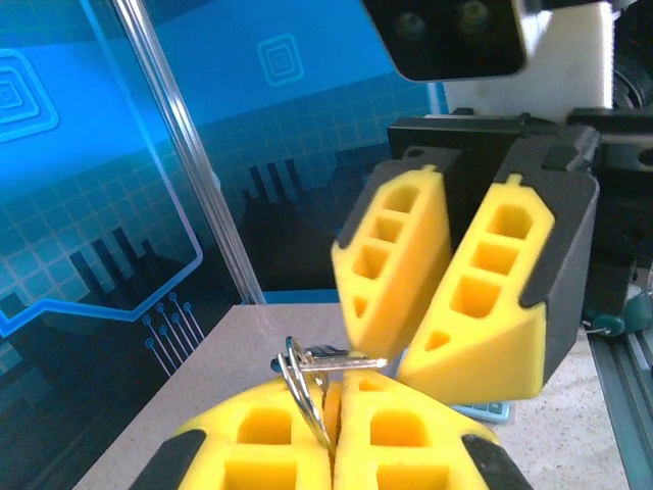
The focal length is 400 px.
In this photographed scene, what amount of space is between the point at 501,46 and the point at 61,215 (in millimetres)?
681

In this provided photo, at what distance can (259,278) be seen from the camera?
0.974m

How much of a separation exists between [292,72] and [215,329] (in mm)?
548

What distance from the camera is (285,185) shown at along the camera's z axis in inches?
31.99

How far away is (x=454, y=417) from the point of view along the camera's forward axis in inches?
2.66

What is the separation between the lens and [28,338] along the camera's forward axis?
1.812ft

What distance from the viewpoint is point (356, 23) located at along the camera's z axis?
0.620 meters

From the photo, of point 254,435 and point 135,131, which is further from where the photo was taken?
point 135,131

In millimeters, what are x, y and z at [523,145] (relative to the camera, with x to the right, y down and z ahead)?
(57, -29, 115)

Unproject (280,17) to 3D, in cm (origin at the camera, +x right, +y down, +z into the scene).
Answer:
(-7.7, -37.7, 65.6)

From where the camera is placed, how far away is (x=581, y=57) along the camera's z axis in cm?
11.3

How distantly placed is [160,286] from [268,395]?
755 mm

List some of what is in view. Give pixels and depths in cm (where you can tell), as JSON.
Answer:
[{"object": "silver key", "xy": [342, 359], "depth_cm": 8.6}, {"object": "silver wire ring", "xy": [297, 386]}, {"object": "orange tag", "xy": [332, 405], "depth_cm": 7.2}]

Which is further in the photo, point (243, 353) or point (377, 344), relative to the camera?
point (243, 353)

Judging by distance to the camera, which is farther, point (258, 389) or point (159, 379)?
point (159, 379)

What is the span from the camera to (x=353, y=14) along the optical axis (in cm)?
61.5

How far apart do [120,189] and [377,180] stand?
69.0cm

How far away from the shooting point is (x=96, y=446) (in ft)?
2.035
